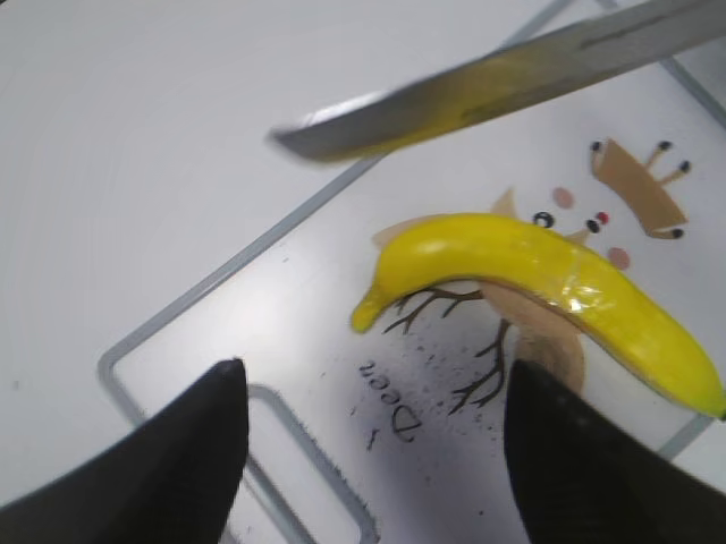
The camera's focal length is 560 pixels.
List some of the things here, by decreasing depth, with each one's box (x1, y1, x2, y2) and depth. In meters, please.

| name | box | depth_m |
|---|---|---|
| white cutting board | [113, 66, 726, 544] | 0.292 |
| yellow banana | [352, 214, 726, 418] | 0.274 |

